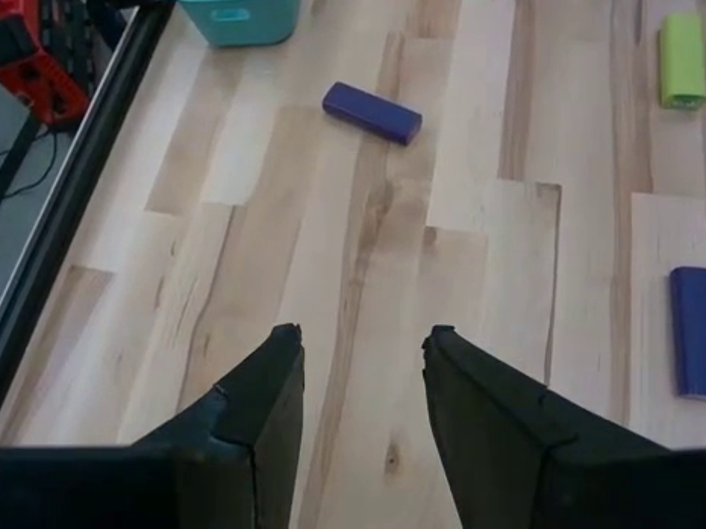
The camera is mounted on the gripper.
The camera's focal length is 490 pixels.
For the fingertips to be even with the lone purple block, the arm must advance 291 millimetres.
In the wrist camera view, aligning the jaws with the lone purple block takes a move of 27 millimetres right and 34 millimetres up.
